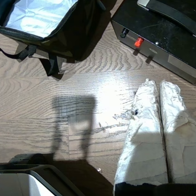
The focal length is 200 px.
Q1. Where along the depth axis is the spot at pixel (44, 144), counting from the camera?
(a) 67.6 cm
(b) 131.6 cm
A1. a

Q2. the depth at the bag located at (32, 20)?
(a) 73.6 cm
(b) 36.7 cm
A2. a

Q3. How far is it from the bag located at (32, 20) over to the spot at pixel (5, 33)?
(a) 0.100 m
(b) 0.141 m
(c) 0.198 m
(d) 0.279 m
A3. c

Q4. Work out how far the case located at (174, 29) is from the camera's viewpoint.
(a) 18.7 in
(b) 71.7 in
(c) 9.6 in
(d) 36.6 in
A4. a

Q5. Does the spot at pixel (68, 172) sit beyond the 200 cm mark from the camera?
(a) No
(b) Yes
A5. a

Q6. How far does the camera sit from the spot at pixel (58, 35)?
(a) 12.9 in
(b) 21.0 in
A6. b

